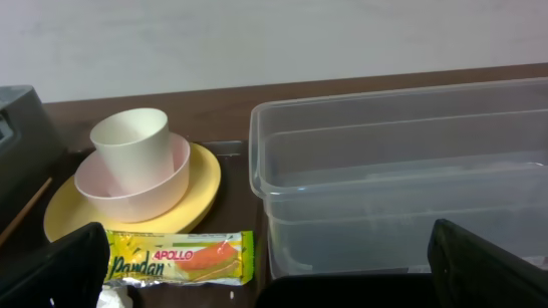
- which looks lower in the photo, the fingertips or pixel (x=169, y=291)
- Pixel (x=169, y=291).
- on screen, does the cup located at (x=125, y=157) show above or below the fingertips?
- Above.
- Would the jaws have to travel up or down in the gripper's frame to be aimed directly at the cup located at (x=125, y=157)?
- Down.
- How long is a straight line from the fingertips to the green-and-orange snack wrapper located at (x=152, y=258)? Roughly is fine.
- About 209 millimeters.
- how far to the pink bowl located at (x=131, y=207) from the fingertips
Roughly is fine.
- About 254 millimeters.
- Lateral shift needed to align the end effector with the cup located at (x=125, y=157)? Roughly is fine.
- 127 millimeters left.
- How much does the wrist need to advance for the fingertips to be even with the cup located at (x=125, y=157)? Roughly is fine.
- About 191 millimeters.
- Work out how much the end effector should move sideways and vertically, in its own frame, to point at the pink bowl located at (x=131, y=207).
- 126 millimeters left, then 125 millimeters down.
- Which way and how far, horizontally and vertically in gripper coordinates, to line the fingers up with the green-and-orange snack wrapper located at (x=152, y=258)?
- 92 millimeters left, then 137 millimeters down.
